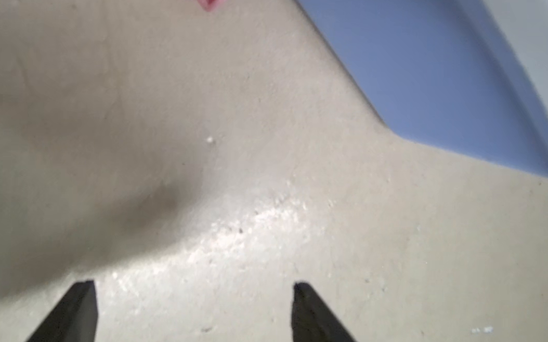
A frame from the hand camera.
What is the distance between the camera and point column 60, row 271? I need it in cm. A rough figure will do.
11
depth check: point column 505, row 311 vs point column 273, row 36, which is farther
point column 505, row 311
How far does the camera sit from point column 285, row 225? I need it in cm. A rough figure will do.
15
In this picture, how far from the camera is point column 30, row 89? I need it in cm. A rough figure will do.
9
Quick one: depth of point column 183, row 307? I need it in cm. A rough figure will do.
14
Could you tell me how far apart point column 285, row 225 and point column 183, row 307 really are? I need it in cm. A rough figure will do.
5
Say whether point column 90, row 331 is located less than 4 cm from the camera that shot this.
nope
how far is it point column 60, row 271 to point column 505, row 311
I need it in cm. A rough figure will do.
22
